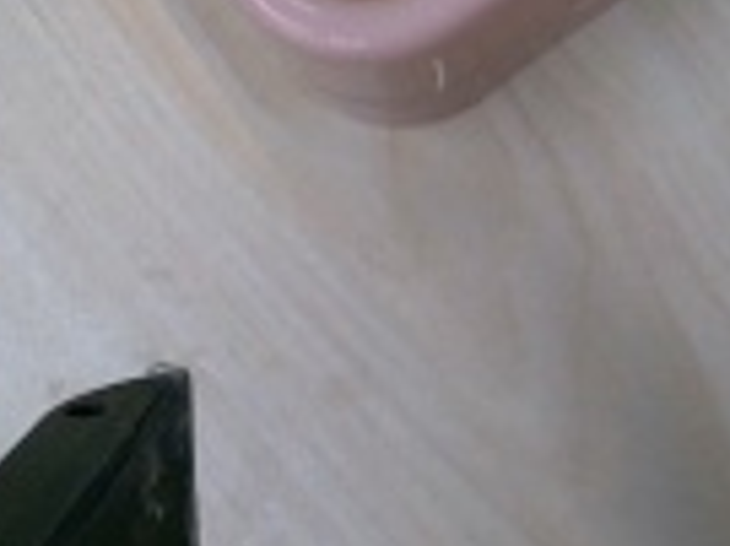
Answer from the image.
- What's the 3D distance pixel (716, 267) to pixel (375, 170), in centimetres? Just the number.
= 5.2
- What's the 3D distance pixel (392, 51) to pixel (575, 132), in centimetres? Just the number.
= 3.8
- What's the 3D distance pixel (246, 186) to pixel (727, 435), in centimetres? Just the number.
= 8.0
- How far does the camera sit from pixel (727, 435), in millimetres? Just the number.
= 165
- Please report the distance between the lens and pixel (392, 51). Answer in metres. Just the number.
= 0.145
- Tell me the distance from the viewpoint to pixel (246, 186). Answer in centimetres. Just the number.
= 18.1
